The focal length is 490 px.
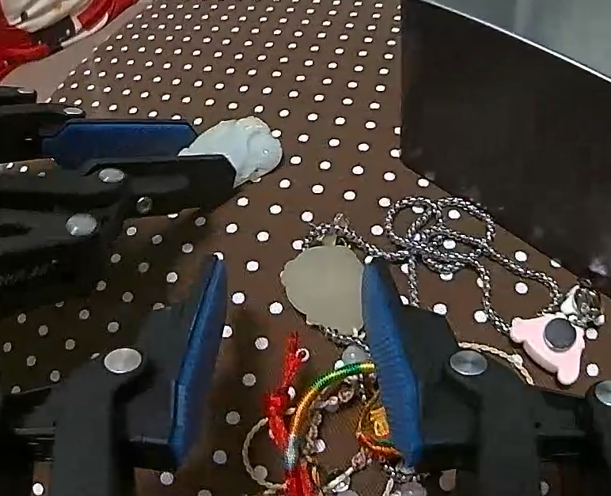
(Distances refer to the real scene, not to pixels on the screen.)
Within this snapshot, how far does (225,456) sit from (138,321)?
0.166ft

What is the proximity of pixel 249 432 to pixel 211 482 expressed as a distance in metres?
0.017

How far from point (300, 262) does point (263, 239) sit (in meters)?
0.016

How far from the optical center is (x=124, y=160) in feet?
0.445

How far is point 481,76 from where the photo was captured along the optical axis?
11.6cm

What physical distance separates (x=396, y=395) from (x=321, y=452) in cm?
5.1

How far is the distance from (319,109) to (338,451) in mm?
129

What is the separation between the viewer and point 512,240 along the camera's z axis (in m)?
0.147

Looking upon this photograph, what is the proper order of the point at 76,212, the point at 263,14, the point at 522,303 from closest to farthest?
the point at 76,212
the point at 522,303
the point at 263,14

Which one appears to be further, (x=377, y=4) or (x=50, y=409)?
(x=377, y=4)

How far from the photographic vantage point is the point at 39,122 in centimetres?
14.8

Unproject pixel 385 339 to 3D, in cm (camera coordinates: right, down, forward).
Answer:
(1.5, 1.7, 9.0)

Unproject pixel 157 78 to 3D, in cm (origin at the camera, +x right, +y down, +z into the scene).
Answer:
(-7.2, -7.9, 21.7)

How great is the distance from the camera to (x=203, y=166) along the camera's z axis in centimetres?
15.1

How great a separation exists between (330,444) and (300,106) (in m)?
0.130

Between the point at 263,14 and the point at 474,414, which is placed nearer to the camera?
the point at 474,414

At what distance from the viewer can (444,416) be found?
69 mm

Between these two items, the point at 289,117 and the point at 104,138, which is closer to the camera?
the point at 104,138

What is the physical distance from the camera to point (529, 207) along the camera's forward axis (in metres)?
0.135

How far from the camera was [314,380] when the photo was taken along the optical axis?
0.129 metres

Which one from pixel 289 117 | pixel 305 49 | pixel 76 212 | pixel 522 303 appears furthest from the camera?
pixel 305 49

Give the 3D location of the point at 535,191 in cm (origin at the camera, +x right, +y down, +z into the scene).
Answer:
(6.6, -1.4, 12.9)

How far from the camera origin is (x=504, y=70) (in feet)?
0.359
